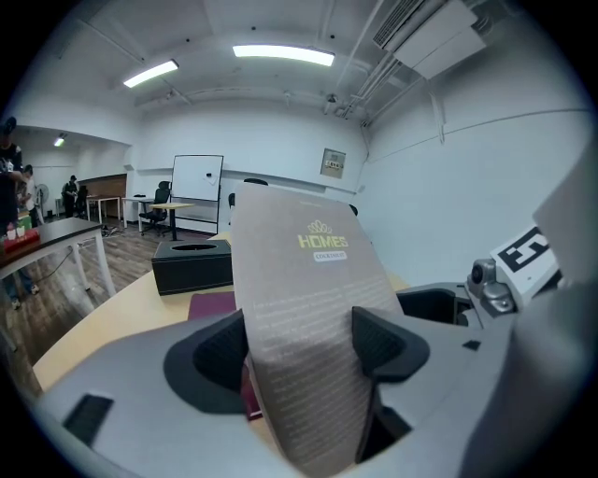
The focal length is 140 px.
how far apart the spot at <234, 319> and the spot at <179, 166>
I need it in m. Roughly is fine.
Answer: 3.6 meters
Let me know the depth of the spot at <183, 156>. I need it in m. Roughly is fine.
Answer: 2.1 meters
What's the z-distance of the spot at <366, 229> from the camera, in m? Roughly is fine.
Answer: 2.4 meters
